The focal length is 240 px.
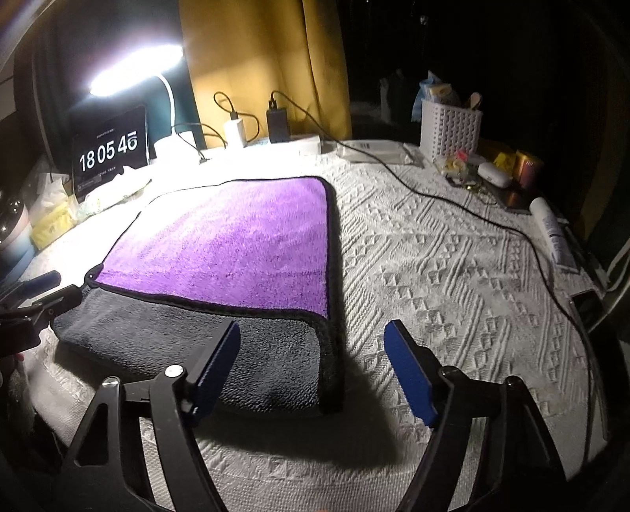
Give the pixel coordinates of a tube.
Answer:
(551, 232)

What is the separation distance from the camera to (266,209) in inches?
11.09

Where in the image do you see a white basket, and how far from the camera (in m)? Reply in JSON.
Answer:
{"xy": [449, 126], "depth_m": 0.324}

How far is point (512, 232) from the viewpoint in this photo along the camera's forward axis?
22.5 centimetres

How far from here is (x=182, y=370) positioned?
6.9 cm

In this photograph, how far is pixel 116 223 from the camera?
300mm

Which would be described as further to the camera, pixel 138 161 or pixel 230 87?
pixel 138 161

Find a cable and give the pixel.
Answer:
(473, 213)

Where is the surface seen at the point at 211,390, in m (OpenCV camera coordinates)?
(-0.036, 0.048, 0.072)

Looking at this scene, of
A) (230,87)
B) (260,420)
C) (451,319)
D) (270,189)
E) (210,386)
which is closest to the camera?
(210,386)

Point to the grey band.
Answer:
(189, 335)

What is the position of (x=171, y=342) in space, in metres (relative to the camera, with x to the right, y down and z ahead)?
(-0.099, 0.060, 0.143)

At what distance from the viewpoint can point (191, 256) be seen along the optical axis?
22.7cm

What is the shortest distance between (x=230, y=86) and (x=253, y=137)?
0.13 m

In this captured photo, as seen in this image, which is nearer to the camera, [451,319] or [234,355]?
[234,355]

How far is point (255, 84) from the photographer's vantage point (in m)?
0.38

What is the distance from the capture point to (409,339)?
9.2cm

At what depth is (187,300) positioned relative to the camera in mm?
177

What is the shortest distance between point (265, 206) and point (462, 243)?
0.23 m

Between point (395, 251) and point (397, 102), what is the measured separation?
37.9 centimetres

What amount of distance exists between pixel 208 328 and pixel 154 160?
1.635ft
